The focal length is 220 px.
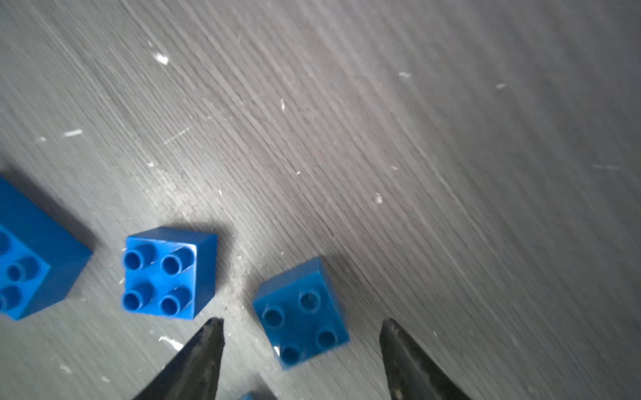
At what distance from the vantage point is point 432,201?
104 mm

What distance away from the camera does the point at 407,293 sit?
0.107 m

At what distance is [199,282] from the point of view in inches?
3.80

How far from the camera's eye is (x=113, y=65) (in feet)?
0.348

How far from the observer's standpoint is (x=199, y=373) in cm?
7.2

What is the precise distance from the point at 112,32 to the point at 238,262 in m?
0.117

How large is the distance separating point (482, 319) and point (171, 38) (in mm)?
191

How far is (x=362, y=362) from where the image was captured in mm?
111

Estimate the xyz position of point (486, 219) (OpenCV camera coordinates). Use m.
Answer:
(0.080, 0.008, 0.103)

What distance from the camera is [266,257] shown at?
109 millimetres

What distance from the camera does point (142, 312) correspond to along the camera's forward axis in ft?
0.310

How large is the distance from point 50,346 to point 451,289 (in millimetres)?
209

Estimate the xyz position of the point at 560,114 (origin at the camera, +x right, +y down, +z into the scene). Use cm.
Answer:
(10.9, -3.5, 9.8)

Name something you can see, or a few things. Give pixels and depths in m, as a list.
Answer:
- tilted small brick (302, 312): 0.089 m

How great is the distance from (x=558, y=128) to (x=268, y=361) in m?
0.169
